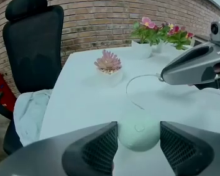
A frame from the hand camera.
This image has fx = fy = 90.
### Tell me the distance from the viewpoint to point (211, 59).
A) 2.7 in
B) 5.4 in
A)

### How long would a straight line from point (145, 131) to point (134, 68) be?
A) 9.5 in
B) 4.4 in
A)

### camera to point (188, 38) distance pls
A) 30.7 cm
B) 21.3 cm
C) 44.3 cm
B)

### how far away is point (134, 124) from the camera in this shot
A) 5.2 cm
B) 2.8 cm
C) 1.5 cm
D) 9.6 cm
D)

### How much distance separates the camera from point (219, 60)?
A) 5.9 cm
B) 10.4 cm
A)

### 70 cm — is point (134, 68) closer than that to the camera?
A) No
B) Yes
B)

